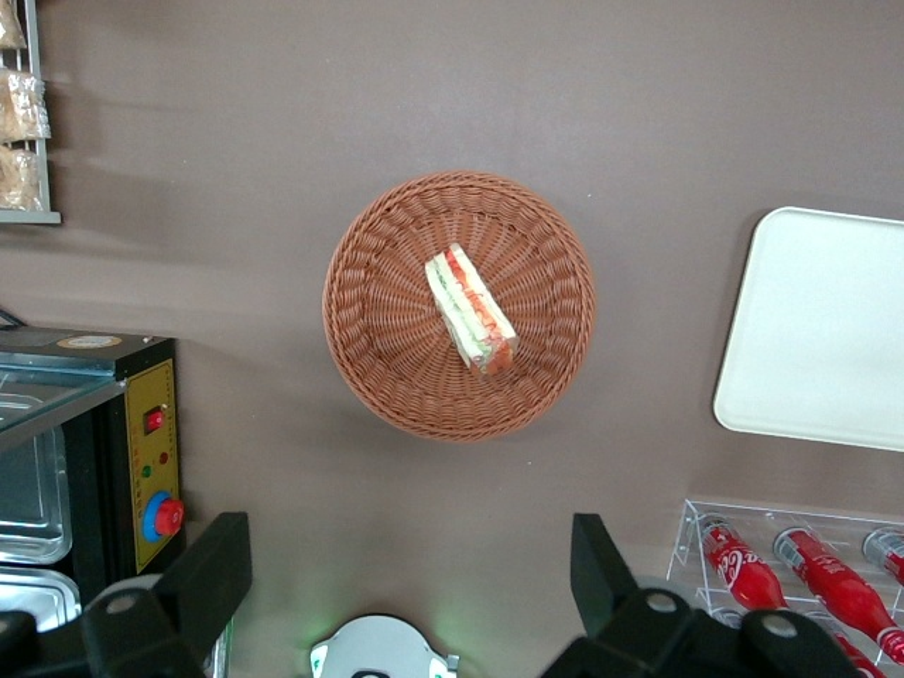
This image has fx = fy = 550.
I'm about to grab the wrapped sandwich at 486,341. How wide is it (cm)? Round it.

About 5cm.

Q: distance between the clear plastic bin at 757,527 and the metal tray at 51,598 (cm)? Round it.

About 84cm.

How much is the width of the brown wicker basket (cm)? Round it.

About 29cm.

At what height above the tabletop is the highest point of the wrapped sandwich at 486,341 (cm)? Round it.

About 14cm.

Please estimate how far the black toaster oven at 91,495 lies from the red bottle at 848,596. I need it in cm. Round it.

About 81cm.

